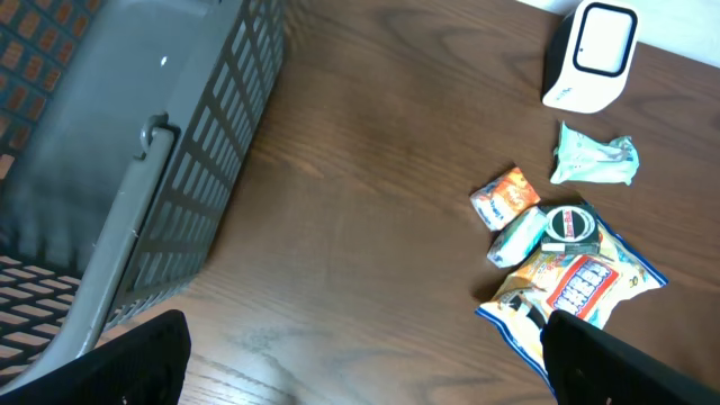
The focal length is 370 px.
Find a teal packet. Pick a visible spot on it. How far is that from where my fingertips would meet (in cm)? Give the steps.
Where the fingertips would meet: at (358, 332), depth ≈ 9.5 cm
Teal packet: at (593, 162), depth ≈ 47.7 cm
Ahead = object depth - fingertip depth = 47.7 - 9.5 = 38.2 cm
Right of the fingertips ≈ 30.5 cm
Down from the fingertips ≈ -8.7 cm
Total distance = sqrt(ahead^2 + right^2 + down^2) = sqrt(38.2^2 + 30.5^2 + (-8.7)^2) = 49.7 cm
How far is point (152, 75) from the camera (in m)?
0.443
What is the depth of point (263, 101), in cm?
42.9
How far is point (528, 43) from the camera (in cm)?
53.7
